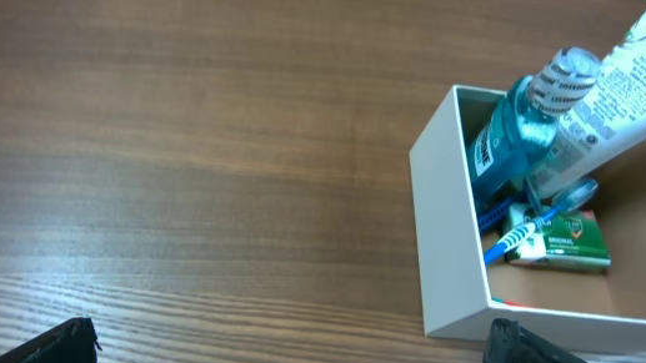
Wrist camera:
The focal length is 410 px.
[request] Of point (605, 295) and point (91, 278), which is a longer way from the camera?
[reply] Looks like point (605, 295).
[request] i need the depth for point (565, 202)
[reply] 37.4 cm.
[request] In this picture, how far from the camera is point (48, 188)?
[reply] 34.1 cm, roughly.
